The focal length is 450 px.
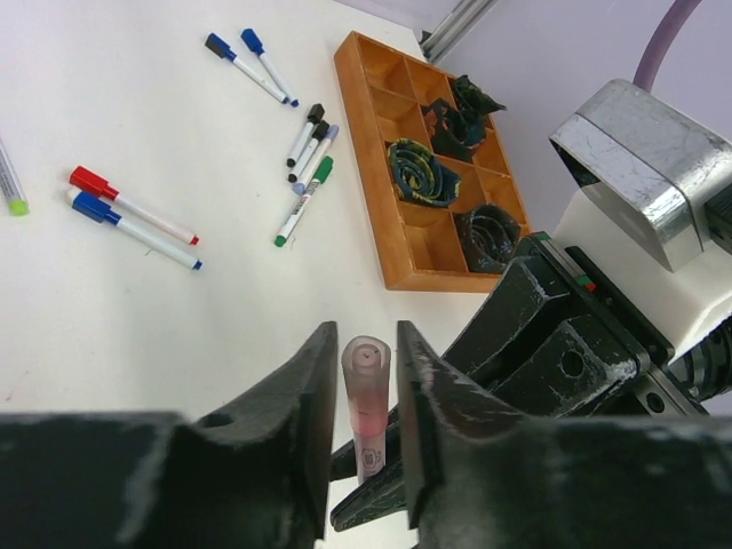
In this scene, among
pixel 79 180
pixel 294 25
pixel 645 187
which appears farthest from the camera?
pixel 294 25

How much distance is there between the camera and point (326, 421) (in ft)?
0.371

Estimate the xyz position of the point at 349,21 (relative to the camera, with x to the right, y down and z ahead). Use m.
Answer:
(-0.036, -0.381, 0.669)

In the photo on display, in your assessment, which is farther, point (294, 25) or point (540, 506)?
point (294, 25)

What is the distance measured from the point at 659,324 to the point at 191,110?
44.4 centimetres

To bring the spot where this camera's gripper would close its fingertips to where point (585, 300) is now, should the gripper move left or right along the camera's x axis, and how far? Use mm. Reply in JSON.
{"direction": "right", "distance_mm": 70}

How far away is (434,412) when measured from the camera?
0.076 metres

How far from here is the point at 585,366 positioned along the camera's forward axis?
0.428ft

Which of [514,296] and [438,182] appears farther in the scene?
[438,182]

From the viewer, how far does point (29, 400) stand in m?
0.283

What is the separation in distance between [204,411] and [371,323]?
191 mm

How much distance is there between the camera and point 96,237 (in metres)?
0.344

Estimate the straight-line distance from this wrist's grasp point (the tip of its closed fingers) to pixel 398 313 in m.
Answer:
0.354

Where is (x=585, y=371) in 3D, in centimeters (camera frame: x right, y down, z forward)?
(6.2, 2.9, 13.0)

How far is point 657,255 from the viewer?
0.124 metres

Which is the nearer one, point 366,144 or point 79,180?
point 79,180

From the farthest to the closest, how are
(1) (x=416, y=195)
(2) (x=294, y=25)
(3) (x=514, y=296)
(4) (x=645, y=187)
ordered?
1. (2) (x=294, y=25)
2. (1) (x=416, y=195)
3. (3) (x=514, y=296)
4. (4) (x=645, y=187)

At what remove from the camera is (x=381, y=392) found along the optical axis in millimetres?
133

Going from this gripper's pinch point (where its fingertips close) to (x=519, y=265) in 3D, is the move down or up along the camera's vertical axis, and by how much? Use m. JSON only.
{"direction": "up", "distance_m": 0.022}

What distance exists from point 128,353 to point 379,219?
0.294 meters

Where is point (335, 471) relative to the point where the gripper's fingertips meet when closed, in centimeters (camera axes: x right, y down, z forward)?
(-1.3, 6.3, 3.5)

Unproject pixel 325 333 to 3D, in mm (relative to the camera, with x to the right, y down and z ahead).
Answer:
(-14, 17, 129)

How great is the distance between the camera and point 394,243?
19.49 inches

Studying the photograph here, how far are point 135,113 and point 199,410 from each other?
0.271m

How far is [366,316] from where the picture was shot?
1.552 feet

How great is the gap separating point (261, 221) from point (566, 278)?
344 millimetres

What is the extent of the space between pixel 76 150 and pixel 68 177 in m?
0.028
